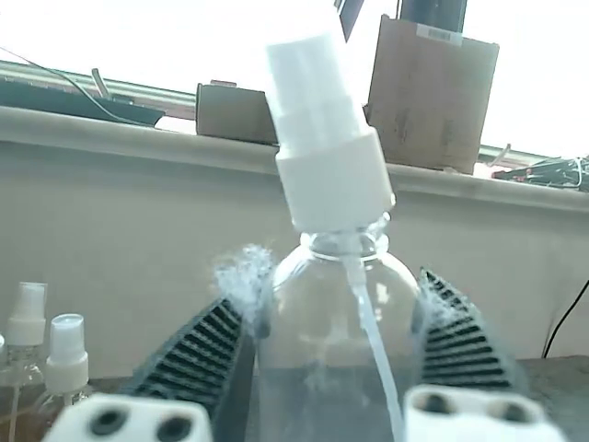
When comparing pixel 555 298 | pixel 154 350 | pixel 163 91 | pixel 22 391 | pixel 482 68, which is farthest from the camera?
pixel 163 91

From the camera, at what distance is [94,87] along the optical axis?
751mm

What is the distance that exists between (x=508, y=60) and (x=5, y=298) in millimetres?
947

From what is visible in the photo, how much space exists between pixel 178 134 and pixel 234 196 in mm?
93

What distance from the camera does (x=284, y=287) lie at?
4.19 inches

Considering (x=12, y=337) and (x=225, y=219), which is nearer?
(x=12, y=337)

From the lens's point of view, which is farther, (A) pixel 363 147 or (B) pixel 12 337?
(B) pixel 12 337

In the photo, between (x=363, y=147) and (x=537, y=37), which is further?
(x=537, y=37)

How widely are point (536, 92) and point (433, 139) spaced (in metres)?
0.50

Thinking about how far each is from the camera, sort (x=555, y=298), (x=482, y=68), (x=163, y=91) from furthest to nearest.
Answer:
1. (x=163, y=91)
2. (x=555, y=298)
3. (x=482, y=68)

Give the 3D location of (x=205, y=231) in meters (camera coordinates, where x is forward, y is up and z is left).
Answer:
(0.462, -0.013, 0.098)

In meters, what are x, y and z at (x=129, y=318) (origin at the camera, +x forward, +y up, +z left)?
(0.446, -0.105, 0.176)

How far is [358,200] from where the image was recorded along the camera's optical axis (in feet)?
0.31

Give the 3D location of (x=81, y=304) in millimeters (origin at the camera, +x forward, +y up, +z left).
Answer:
(429, -87, 219)

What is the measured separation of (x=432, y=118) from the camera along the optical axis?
1.841 feet

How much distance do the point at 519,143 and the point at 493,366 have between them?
1000 millimetres

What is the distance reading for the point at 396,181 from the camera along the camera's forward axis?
515mm

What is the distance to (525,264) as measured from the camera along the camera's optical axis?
619 millimetres

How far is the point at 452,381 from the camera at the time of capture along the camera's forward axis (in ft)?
0.28

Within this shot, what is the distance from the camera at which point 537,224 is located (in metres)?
0.61

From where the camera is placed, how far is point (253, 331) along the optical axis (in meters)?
0.11

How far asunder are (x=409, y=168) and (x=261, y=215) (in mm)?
194

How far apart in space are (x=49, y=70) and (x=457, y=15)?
682 mm
